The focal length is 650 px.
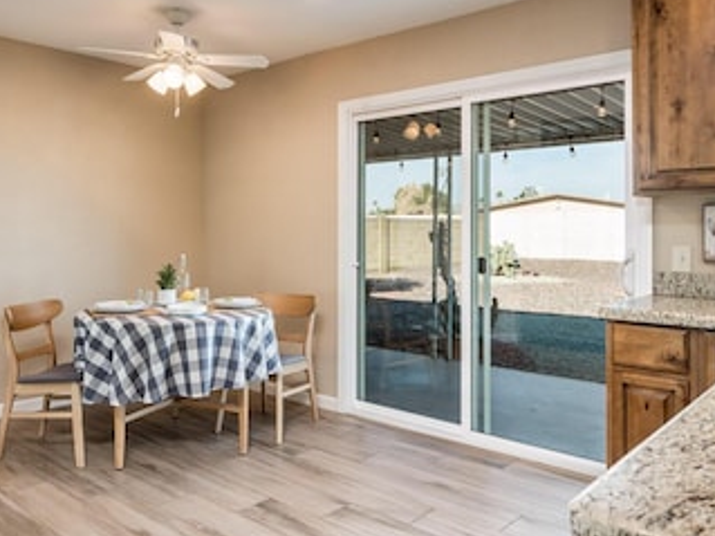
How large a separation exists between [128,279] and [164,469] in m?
1.95

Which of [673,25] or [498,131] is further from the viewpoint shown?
[498,131]

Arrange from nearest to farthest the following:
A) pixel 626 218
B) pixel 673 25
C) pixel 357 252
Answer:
1. pixel 673 25
2. pixel 626 218
3. pixel 357 252

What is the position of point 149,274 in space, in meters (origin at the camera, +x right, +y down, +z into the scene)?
(-1.61, 0.06, 4.93)

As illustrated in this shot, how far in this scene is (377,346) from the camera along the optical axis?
4.39 meters

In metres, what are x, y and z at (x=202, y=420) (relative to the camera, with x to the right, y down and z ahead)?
(-1.03, 1.01, 4.19)

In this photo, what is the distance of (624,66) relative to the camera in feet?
10.6

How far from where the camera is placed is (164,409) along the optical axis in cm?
433

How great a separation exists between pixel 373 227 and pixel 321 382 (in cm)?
114

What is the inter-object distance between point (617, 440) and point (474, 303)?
1.36 metres

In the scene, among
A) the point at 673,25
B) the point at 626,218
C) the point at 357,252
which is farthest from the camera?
the point at 357,252

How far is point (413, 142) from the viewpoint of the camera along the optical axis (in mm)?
4152

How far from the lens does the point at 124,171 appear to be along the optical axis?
476 cm

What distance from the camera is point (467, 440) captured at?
3.79 metres

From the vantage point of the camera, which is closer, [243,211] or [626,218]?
[626,218]

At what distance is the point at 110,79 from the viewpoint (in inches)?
184

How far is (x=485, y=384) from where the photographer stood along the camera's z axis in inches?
149

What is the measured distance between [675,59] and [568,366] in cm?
167

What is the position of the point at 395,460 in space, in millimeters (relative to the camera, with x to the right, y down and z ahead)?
(203, 1052, 3465)

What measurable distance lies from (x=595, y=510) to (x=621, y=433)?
2149 mm

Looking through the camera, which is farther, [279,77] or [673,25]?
[279,77]

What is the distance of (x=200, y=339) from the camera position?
332 centimetres

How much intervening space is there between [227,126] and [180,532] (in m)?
3.33
